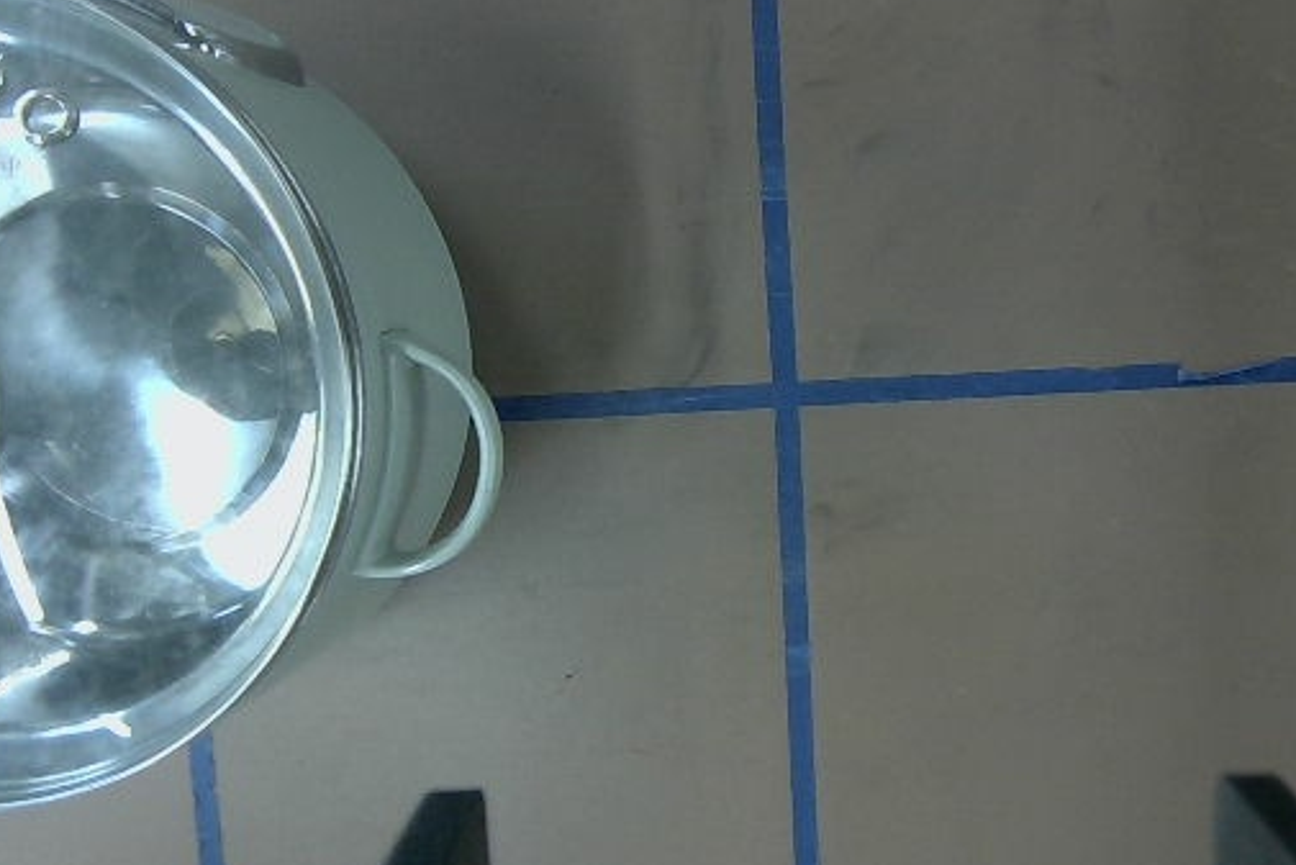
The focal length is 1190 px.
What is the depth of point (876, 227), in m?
0.460
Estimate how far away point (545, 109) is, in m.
0.458
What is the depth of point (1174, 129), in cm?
45.5
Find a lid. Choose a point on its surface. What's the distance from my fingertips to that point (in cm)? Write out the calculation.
Where the fingertips would meet: at (842, 808), depth ~ 16.0 cm
Lid: at (139, 376), depth ~ 36.0 cm
Forward = object depth - fingertip depth = 36.0 - 16.0 = 20.0 cm
Right of the fingertips ~ -20.0 cm
Down from the fingertips ~ -5.6 cm
Distance = sqrt(forward**2 + right**2 + down**2) = sqrt(20.0**2 + (-20.0)**2 + (-5.6)**2) = 28.8 cm
